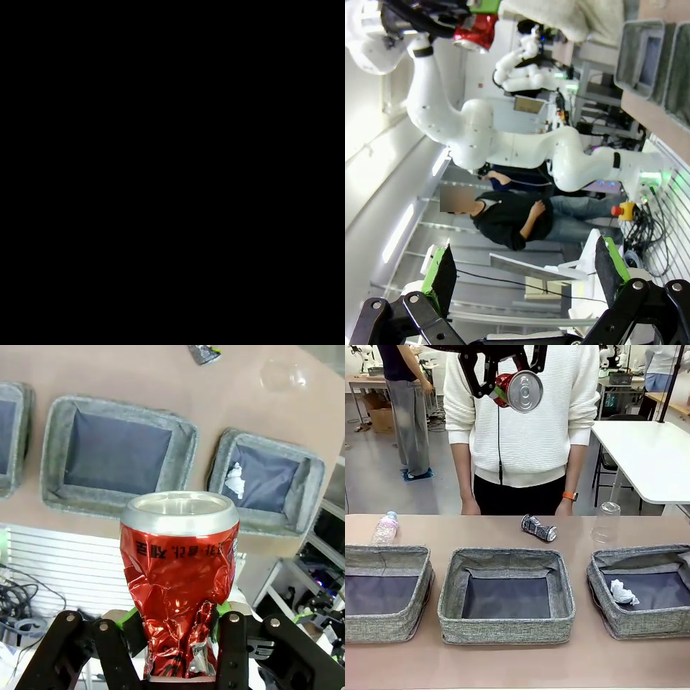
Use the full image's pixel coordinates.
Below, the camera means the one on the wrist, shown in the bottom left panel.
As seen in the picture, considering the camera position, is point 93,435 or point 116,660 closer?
point 116,660

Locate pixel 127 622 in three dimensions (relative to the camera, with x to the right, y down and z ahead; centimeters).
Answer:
(-2.1, 4.8, 11.1)

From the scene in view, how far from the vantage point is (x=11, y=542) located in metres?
0.698

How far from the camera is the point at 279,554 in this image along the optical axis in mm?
791

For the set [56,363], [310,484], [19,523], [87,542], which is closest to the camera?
[56,363]

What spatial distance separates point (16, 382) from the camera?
415 millimetres

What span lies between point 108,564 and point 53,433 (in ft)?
1.597

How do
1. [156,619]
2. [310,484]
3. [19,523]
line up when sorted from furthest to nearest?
[310,484]
[19,523]
[156,619]

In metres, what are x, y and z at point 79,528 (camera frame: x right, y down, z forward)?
(-0.221, 0.024, 0.592)

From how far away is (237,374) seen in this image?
1.706 feet

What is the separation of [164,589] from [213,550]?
2.7 centimetres

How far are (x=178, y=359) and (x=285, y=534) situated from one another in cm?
50.2

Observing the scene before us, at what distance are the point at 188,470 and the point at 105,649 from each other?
45.6 centimetres

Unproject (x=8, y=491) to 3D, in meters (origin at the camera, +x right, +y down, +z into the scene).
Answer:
(-0.335, -0.055, 0.457)

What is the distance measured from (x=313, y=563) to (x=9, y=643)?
2234mm

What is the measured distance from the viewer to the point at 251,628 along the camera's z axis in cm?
10.4

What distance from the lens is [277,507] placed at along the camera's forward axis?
0.695 m

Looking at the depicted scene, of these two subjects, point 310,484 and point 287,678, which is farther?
point 310,484

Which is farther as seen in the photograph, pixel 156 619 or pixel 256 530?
pixel 256 530

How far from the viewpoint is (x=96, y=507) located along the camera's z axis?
21.23 inches

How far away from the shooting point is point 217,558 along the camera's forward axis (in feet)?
0.360

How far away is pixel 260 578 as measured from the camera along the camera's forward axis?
2.024 metres

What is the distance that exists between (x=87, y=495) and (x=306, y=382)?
2.046 feet
